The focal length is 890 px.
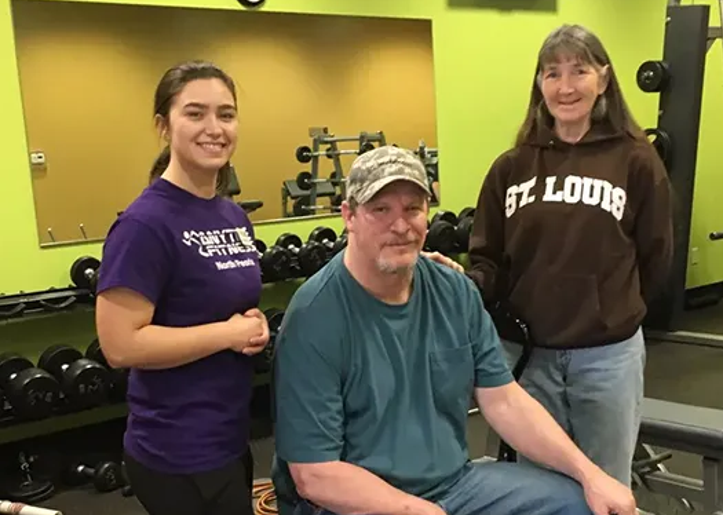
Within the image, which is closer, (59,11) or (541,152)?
(541,152)

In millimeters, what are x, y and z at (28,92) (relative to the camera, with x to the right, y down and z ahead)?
(-1288, -636, 3467)

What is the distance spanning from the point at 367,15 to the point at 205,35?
0.83 meters

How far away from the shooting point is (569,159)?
6.21ft

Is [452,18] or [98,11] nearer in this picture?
[98,11]

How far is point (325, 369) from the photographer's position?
149cm

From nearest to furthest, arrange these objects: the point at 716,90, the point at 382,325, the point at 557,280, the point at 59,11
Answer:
the point at 382,325
the point at 557,280
the point at 59,11
the point at 716,90

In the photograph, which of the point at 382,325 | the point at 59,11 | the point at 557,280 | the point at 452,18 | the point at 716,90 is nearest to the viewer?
the point at 382,325

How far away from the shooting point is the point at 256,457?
11.2 feet

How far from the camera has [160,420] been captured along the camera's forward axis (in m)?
1.46

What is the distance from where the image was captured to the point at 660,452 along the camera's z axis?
3.00 m

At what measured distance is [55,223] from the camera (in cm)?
356

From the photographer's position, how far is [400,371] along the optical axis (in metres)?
1.56

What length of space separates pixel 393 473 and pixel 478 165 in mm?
3537

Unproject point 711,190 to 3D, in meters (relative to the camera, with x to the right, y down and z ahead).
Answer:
(2.41, -0.46, 6.13)

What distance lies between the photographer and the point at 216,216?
5.08 ft

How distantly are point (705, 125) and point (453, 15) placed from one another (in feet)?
7.74

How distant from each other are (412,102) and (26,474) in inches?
103

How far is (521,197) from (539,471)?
24.0 inches

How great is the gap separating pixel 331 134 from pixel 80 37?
4.31ft

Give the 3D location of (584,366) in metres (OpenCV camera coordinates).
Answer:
(0.46, 0.23, 1.84)

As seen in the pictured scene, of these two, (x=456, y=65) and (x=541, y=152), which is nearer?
(x=541, y=152)

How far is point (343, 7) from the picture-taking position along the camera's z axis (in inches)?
169
